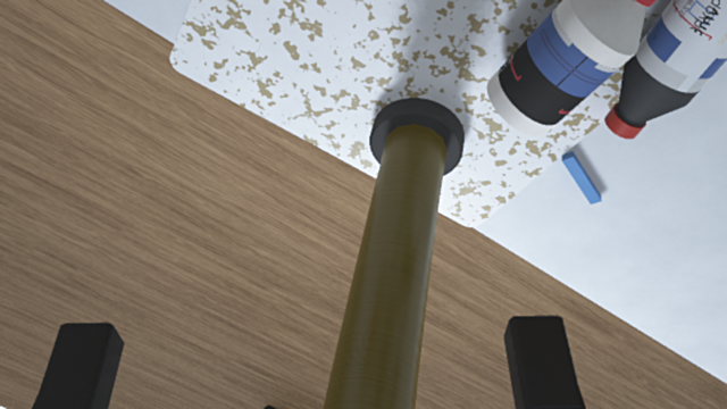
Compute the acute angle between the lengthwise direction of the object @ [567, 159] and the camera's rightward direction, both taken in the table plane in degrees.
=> 53
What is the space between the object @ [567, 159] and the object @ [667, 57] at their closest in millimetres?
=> 63
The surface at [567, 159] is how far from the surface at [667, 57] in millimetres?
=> 156
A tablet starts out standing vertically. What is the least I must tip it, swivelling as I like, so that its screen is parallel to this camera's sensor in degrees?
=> 42
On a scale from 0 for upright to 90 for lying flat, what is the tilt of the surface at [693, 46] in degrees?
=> 70
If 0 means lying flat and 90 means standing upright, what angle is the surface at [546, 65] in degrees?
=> 36
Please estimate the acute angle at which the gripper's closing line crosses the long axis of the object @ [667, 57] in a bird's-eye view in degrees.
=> 72
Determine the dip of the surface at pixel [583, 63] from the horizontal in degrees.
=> 5
